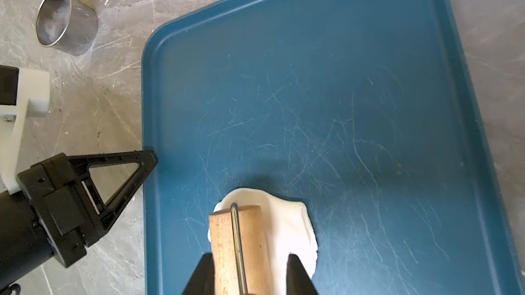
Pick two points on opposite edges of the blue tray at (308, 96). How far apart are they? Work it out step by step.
Real size ≈ 26.6 cm
Edges: (155, 149), (486, 142)
Apparent size = √((486 - 155)² + (149 - 142)²) = 331 px
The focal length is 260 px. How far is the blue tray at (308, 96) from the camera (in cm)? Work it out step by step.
Distance = focal length × real size / apparent size = 260 × 26.6 / 331 = 20.9 cm
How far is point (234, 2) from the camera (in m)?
0.252
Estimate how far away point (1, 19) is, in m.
0.444
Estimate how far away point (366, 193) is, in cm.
18.8
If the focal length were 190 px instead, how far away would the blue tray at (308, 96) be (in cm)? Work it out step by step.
Distance = focal length × real size / apparent size = 190 × 26.6 / 331 = 15.3 cm
